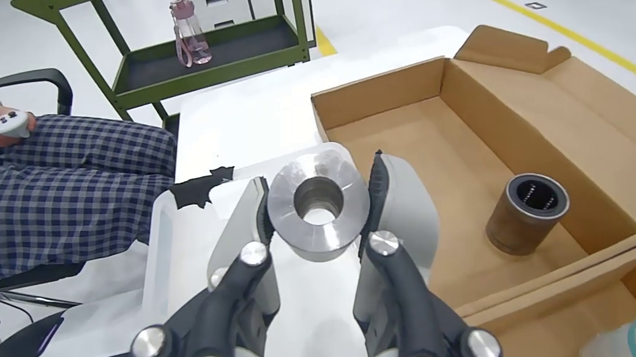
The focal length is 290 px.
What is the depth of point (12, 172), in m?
0.499
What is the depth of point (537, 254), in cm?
28.7
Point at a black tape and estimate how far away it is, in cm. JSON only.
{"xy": [198, 189], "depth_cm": 29.1}
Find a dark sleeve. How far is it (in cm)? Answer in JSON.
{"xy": [526, 222], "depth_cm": 24.9}
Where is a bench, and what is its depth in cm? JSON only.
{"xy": [234, 119], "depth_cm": 51.1}
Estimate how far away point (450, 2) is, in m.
2.233
